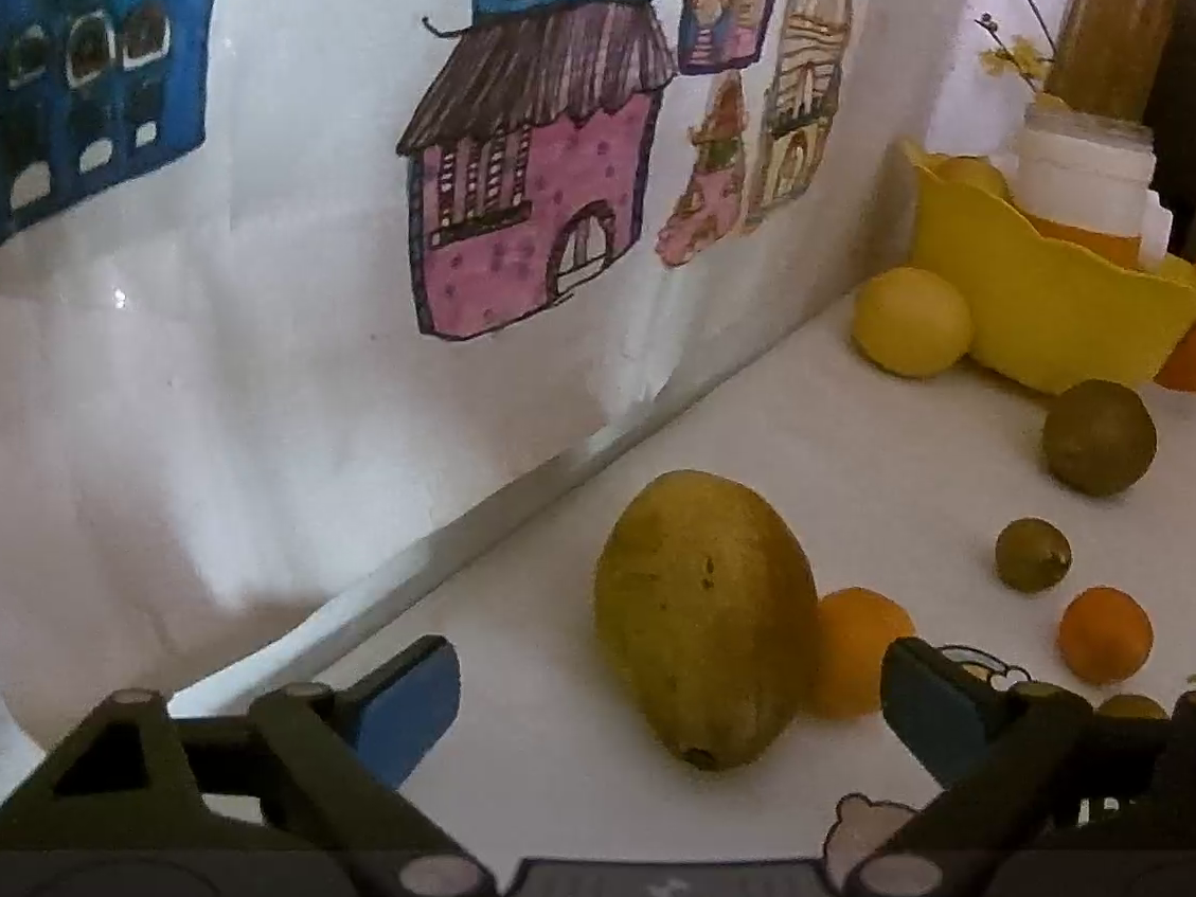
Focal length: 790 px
Turning the picture 90 degrees clockwise into portrait, which half would hold the small orange seen at (x=849, y=652), the bottom or top?
Bottom
Which vertical edge of the frame is not the closest one to the small orange seen at (x=849, y=652), left or right?
Left
